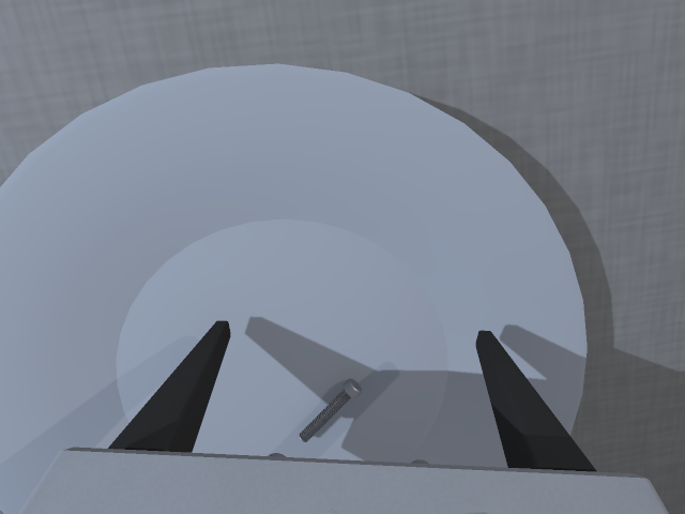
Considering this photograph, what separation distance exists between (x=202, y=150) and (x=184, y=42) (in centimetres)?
3.9

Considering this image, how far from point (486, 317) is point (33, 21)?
0.641ft

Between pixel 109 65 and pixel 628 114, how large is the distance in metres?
0.19

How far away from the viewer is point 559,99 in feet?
0.52

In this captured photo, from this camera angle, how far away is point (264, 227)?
0.16 meters

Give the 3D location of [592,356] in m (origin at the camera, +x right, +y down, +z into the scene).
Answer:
(0.116, 0.046, 0.190)

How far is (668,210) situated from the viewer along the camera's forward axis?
174 mm

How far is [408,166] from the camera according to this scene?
5.74 inches

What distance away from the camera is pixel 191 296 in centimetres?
16.3

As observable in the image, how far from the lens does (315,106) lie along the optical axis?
0.443ft

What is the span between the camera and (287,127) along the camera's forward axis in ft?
0.46

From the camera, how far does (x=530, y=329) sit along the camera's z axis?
16.7 cm

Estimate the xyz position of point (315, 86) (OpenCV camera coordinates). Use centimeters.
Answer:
(-0.9, -5.5, 13.2)

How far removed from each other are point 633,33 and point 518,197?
0.253ft

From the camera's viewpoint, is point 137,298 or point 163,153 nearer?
point 163,153
